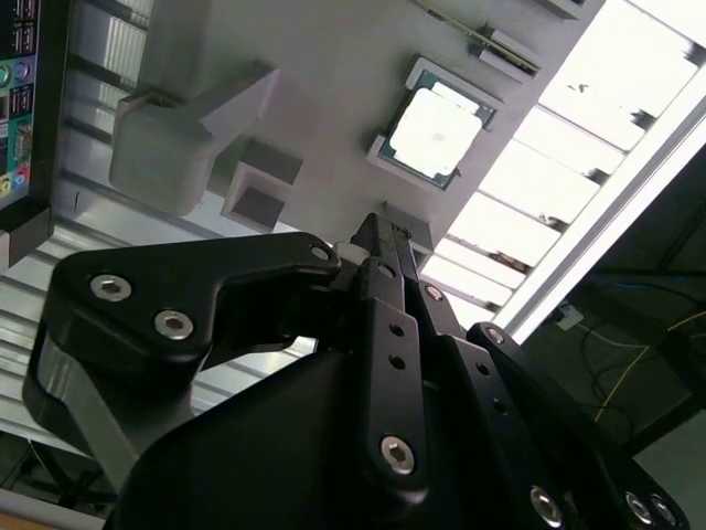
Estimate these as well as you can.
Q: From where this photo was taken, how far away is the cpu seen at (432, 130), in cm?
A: 25.1 cm
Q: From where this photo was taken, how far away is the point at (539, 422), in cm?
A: 9.7 cm
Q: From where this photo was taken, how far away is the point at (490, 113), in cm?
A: 24.7 cm
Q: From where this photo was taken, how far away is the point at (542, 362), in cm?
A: 144.9 cm
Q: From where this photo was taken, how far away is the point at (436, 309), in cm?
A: 11.9 cm
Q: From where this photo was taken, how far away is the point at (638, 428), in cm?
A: 161.0 cm
